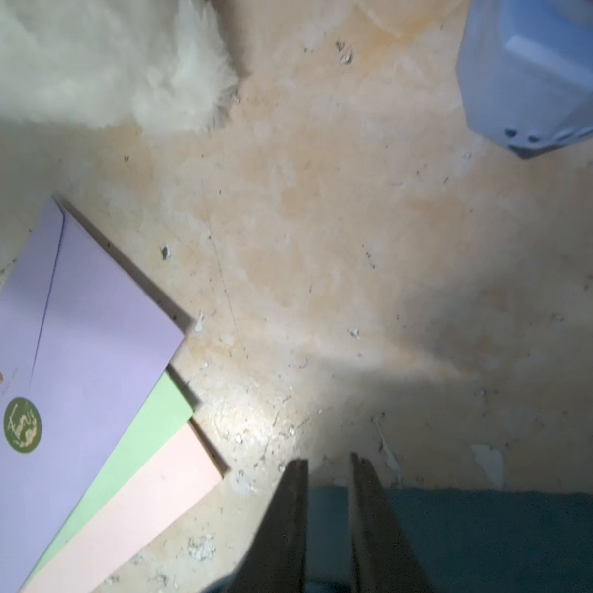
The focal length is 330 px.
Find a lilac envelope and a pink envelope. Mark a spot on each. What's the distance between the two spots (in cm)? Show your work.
Lilac envelope: pixel (50, 401), depth ≈ 19.3 cm
Pink envelope: pixel (147, 502), depth ≈ 17.9 cm
Offset across the image ≈ 7.9 cm
Depth offset = 19.3 − 17.9 = 1.4 cm
Straight-line distance = √(offset across the image² + depth offset²) = √(7.9² + 1.4²) = 8.0 cm
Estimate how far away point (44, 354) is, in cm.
19.3
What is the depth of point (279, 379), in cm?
16.0
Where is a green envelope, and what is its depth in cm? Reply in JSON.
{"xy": [136, 451], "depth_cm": 17.9}
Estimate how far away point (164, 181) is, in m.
0.170
